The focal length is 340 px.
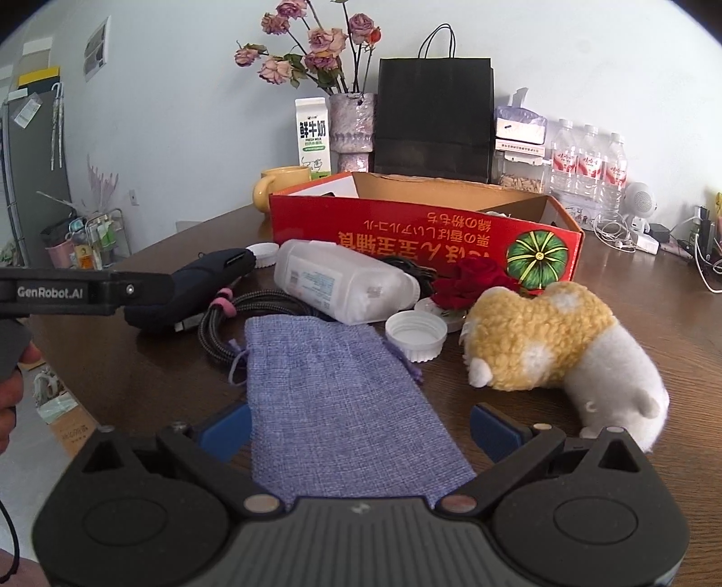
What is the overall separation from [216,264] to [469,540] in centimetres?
29.2

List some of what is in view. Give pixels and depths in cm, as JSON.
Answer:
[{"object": "lilac fabric bag", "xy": [334, 398], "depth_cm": 17.7}, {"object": "yellow-and-white plush toy", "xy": [554, 348], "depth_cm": 15.9}, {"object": "open red cardboard box", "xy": [423, 235], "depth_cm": 30.3}, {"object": "white plastic bottle", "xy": [343, 285], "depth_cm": 22.2}]

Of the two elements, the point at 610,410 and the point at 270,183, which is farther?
the point at 270,183

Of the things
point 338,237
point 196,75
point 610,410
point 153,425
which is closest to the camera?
point 610,410

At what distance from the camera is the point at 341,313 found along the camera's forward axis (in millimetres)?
222

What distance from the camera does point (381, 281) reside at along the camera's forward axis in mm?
235

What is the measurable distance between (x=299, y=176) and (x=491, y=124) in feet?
1.278

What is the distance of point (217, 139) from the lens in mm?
963

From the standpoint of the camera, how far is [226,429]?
0.103m

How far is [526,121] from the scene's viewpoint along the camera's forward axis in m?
0.493

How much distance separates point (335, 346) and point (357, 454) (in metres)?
0.077

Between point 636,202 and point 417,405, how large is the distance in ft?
2.385

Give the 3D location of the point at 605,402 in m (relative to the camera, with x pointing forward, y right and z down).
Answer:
(0.133, 0.123, 0.038)

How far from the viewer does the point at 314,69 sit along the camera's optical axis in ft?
2.082

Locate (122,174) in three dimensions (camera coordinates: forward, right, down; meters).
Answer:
(1.291, -1.252, -0.792)

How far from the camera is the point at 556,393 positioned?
0.182 metres

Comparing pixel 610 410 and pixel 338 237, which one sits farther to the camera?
pixel 338 237

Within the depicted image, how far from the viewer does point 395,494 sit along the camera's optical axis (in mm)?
130
